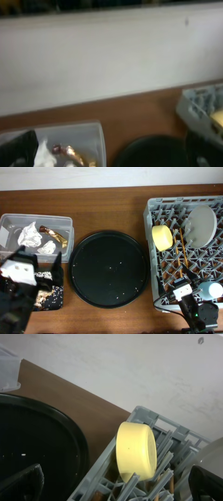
Query: Which one is deeper in the image, the spot at pixel column 209, row 493 or the yellow bowl at column 136, row 450? Return JSON.
Result: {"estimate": "yellow bowl at column 136, row 450"}
Query: Along the viewing direction, how far away is the spot at pixel column 41, row 438 (inches)? Return JSON.
Result: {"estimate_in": 13.4}
Query: What is the distance between the camera and the spot at pixel column 178, row 415 (inches)? Return JSON.
Result: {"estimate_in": 23.0}
Query: camera distance: the spot at pixel column 131, row 464 less than the spot at pixel column 32, row 395? Return JSON.
Result: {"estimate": true}
Query: Which of the two, the spot at pixel column 144, row 472 or the spot at pixel column 53, row 431, is further from the camera? Return JSON.
Result: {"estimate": "spot at pixel column 53, row 431"}
Query: What's the spatial distance between the yellow bowl at column 136, row 450 and the spot at pixel column 144, row 472 (inches)? Return JSON.
Result: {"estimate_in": 1.6}
